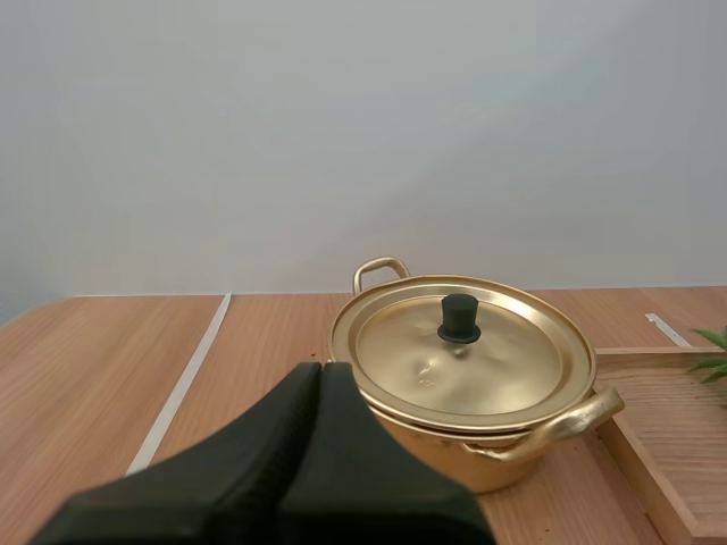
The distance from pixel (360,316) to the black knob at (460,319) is 7.8cm.
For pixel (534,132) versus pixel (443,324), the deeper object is pixel (534,132).
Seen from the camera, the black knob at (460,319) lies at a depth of 27.8cm.
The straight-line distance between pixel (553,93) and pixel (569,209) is 12.2cm.
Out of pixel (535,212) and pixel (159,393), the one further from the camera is pixel (535,212).
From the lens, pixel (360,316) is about 32.3cm away.
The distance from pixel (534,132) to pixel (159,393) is 41.4cm.
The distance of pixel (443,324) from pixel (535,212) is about 23.8cm.
